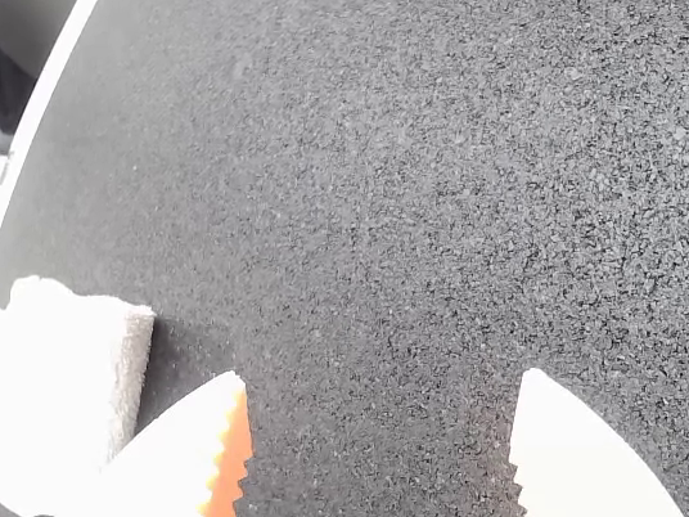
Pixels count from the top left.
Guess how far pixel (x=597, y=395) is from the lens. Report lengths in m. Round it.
Approximately 0.16 m.
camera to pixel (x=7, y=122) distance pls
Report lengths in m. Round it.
Estimated at 1.63 m.
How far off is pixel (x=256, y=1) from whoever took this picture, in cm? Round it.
Somewhere near 36 cm.
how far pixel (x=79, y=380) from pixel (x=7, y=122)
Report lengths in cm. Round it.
Roughly 159 cm in a straight line.
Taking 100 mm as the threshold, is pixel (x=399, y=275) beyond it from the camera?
Yes
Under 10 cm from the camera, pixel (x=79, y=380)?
No
